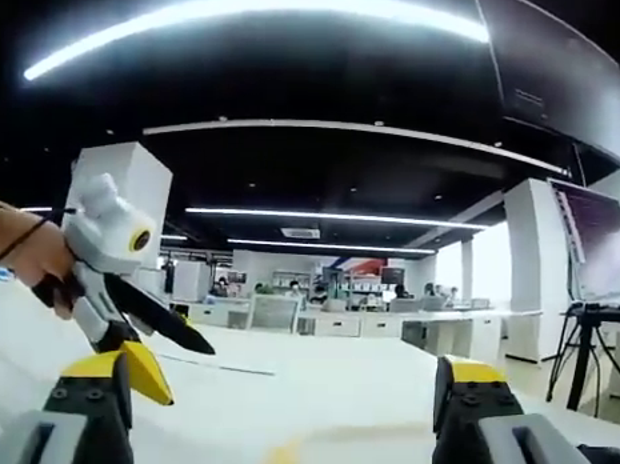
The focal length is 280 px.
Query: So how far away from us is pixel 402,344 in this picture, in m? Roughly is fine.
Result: 0.96 meters
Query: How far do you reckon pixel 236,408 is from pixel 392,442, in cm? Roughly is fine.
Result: 21 centimeters
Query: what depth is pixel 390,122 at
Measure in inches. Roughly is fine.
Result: 109 inches
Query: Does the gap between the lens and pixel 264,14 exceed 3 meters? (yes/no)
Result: No
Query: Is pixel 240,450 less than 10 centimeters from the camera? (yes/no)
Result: No
